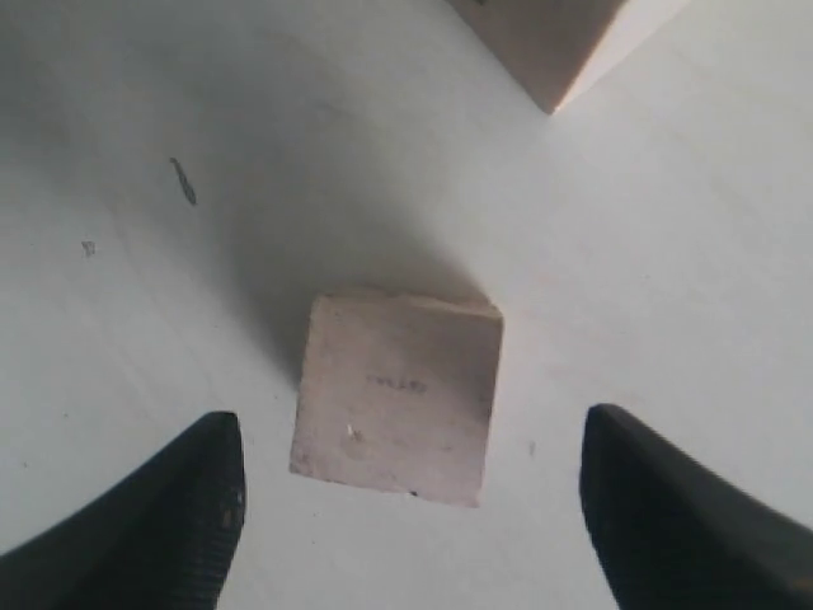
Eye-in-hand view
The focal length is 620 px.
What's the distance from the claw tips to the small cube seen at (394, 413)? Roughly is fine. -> 1 centimetre.
